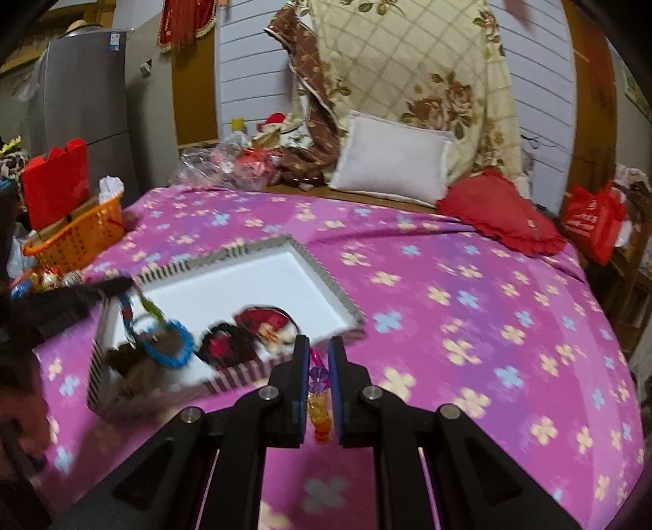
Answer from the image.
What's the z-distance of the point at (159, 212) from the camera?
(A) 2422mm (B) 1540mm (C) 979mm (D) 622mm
D
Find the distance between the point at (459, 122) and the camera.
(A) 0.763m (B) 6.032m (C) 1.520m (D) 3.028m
A
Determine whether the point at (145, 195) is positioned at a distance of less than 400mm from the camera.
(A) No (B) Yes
A
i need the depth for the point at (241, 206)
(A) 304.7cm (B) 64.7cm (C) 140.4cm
B
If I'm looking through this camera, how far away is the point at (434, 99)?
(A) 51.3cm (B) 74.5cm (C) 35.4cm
B
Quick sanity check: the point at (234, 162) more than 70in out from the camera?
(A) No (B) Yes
A
